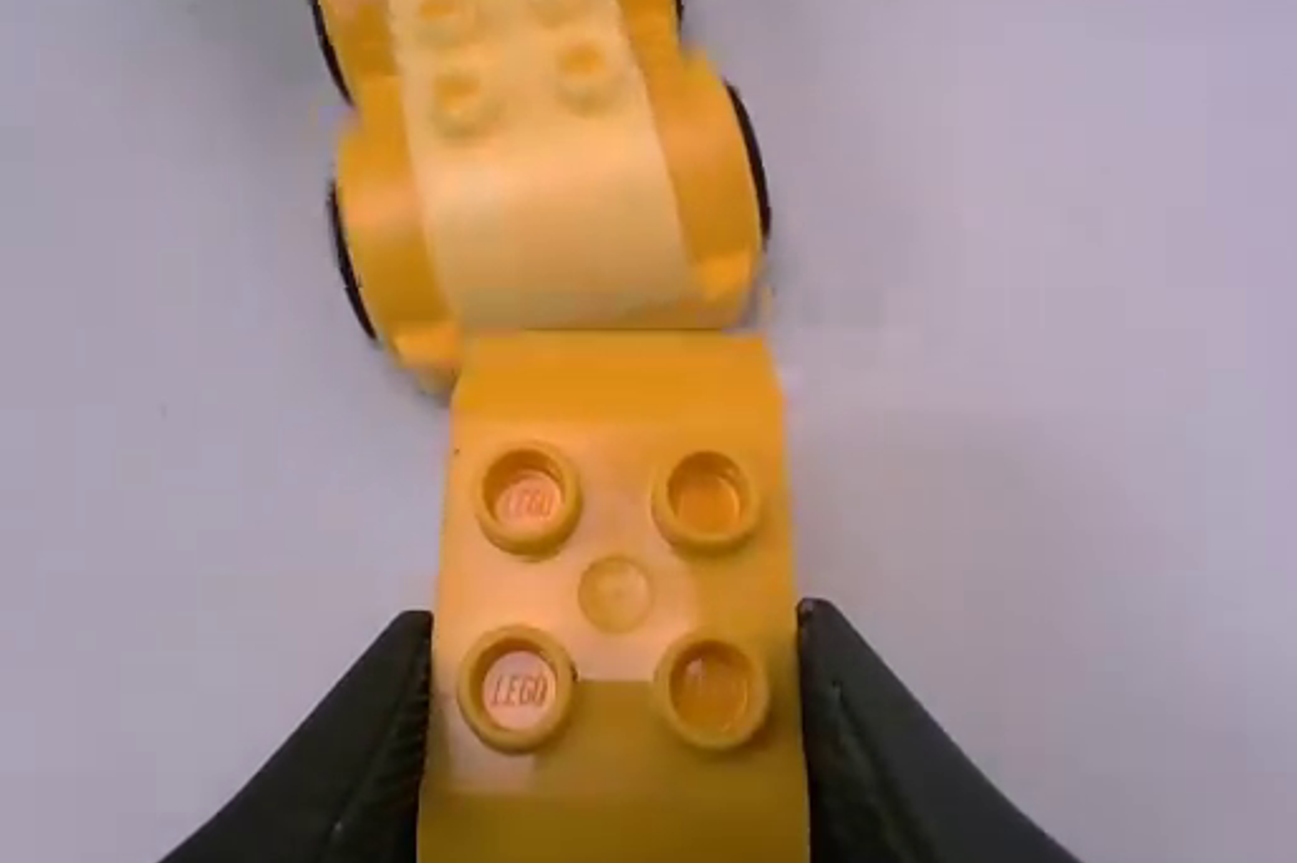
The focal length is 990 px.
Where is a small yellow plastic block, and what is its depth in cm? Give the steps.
Position in the image: (614, 743)
Endpoints: (437, 613), (793, 613)
Span in pixels = 793 - 437 = 356 px
True span ≈ 3.1 cm
Depth = focal length * true span / span in pixels = 990 * 3.1 / 356 = 8.6 cm
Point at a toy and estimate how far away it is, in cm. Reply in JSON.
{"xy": [553, 167], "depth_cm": 12.4}
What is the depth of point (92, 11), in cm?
20.0
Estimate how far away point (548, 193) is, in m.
0.124
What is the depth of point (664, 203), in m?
0.126
